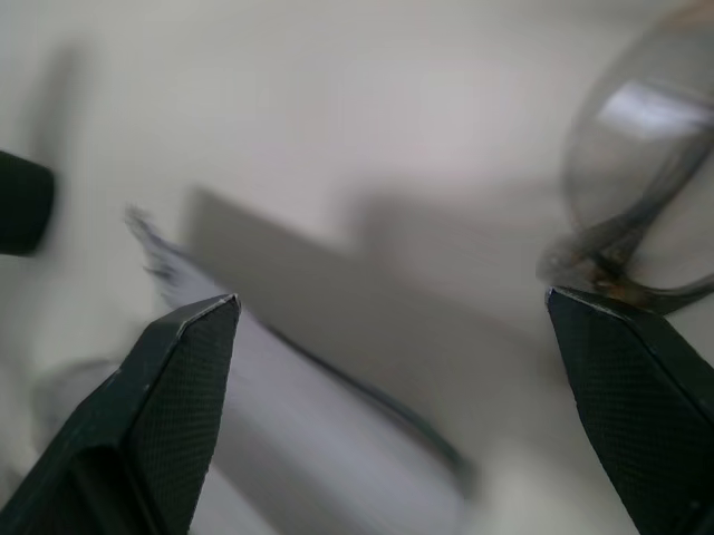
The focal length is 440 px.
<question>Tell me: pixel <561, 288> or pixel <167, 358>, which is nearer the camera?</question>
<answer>pixel <167, 358></answer>
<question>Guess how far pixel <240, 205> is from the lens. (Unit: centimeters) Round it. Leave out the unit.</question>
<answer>19</answer>
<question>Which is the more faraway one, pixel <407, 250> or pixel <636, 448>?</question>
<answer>pixel <407, 250></answer>
